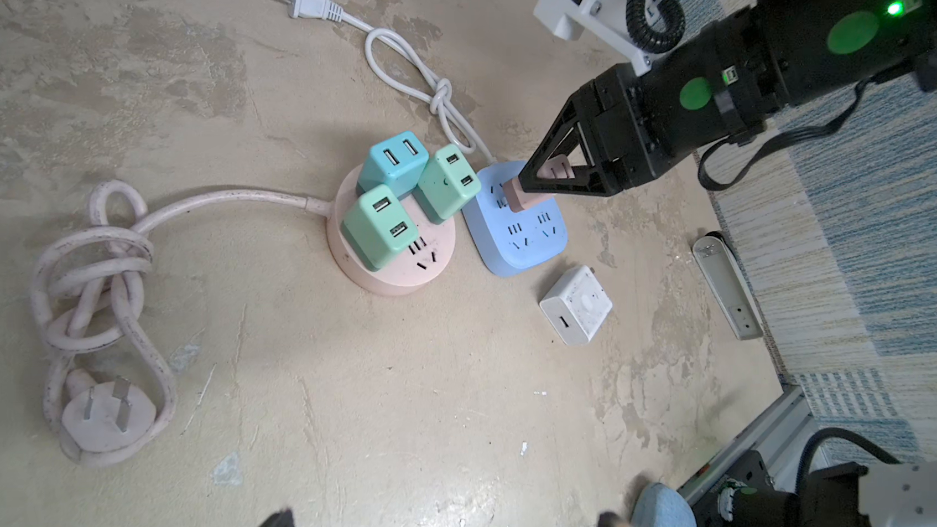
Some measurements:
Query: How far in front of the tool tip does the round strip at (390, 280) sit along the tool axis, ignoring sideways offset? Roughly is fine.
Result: Close to 0.18 m.
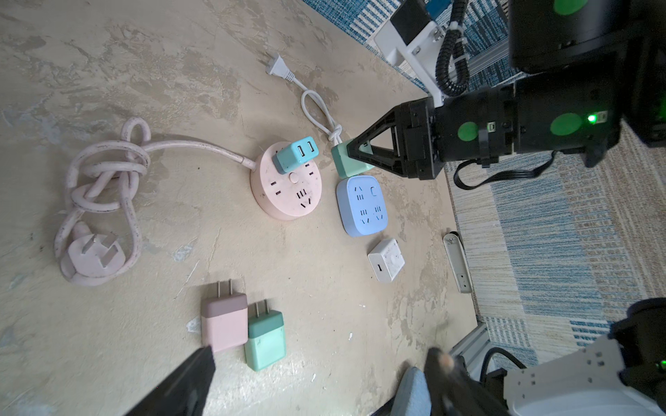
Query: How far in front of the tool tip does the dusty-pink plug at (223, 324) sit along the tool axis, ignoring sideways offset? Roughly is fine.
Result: Close to 0.09 m.
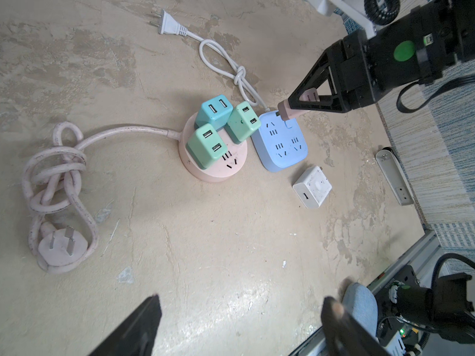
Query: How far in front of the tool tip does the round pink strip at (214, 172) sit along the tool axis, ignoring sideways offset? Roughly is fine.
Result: Close to 0.19 m.
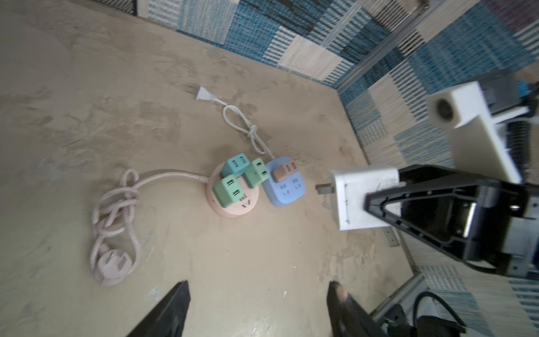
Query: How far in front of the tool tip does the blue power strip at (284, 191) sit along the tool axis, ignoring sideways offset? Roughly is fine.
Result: Close to 0.28 m.
